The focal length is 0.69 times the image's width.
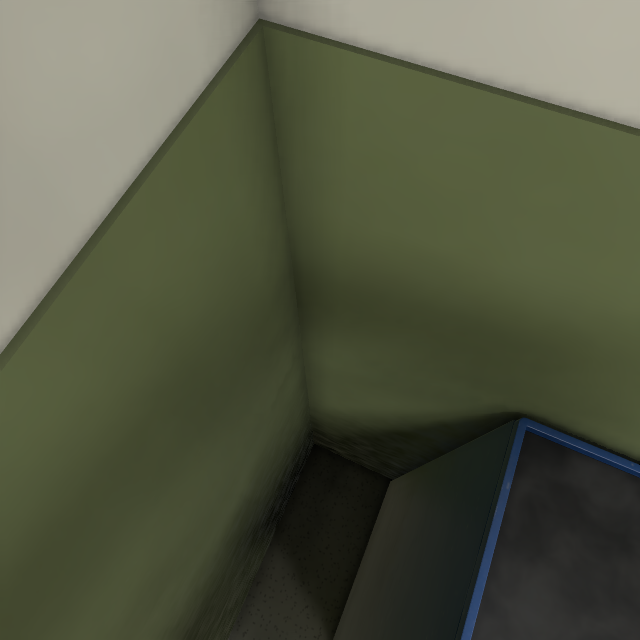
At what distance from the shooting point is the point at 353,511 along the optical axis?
51.86 inches

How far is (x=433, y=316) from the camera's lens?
37.1cm

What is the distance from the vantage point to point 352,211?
0.295m

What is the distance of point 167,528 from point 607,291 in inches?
13.83

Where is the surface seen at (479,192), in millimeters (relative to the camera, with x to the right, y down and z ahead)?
(84, -67, 235)

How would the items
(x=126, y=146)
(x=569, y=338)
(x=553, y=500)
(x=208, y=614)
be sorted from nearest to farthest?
(x=126, y=146) → (x=569, y=338) → (x=553, y=500) → (x=208, y=614)

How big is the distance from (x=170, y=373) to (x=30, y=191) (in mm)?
140

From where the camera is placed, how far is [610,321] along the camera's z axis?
28.1 cm

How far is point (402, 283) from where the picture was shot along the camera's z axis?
1.137 ft

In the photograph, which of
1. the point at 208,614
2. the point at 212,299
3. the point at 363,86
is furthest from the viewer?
the point at 208,614

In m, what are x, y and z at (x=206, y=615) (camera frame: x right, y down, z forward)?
(-0.178, 0.463, 0.702)

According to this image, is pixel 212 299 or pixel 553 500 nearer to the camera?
pixel 212 299

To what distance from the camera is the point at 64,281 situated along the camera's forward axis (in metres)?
0.151

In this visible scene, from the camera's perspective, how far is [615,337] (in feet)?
0.960

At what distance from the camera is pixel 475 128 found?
0.203 meters

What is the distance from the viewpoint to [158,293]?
20.7 cm

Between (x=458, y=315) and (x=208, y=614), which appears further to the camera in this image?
(x=208, y=614)

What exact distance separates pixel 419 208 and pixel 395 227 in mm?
28

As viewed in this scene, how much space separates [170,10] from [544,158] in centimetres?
16.3

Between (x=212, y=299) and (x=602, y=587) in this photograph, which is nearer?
(x=212, y=299)

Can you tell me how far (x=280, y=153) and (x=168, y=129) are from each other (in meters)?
0.109

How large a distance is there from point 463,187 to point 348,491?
4.092 feet

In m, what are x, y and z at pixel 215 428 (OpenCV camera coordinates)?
(-0.086, 0.090, 0.370)
